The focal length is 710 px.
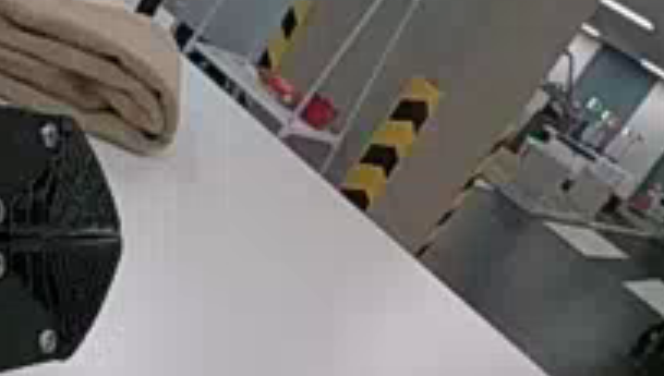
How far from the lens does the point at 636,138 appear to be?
7760 mm

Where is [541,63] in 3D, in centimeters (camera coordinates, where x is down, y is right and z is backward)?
(-49.3, 83.8, -284.2)

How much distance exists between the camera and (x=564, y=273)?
535.7cm

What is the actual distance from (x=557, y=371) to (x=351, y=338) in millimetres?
3205

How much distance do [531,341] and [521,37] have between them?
163.8cm

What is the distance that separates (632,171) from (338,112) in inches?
245.43

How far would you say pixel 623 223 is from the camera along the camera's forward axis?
7.629 metres

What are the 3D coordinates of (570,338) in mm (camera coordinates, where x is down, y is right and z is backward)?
(860, 1363, -3952)

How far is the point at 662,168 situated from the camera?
7817 mm

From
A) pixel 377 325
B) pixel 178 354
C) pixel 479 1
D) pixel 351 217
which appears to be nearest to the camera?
pixel 178 354

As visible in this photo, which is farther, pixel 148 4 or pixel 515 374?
pixel 148 4

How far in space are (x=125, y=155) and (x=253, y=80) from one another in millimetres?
2007

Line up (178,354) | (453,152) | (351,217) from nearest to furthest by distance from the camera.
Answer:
(178,354), (351,217), (453,152)

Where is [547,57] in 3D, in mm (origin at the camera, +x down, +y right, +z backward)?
(-520, 866, -2847)

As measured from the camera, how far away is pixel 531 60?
2771 mm

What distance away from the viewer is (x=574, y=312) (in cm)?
452.6

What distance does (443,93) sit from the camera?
2453mm

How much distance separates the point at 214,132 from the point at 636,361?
4347 millimetres

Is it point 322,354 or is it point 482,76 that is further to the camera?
point 482,76

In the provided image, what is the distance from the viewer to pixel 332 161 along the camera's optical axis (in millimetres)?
2565

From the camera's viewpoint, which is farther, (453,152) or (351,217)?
(453,152)

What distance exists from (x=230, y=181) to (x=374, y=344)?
0.616 ft

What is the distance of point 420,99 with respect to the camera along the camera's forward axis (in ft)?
7.939
